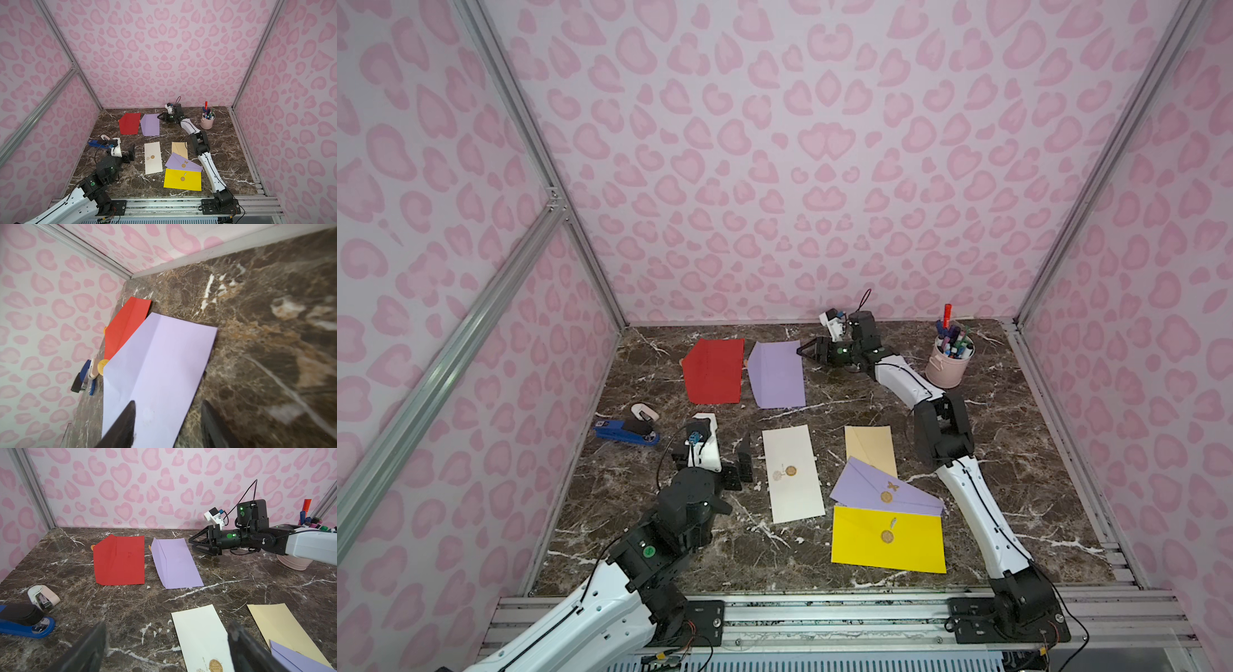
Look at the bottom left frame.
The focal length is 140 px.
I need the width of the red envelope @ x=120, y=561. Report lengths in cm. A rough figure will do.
I'd say 15 centimeters.

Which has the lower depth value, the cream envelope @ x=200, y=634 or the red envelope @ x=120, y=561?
Should be the cream envelope.

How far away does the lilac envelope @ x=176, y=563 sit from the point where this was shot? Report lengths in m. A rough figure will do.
The camera is 0.45 meters from the lilac envelope @ x=176, y=563.

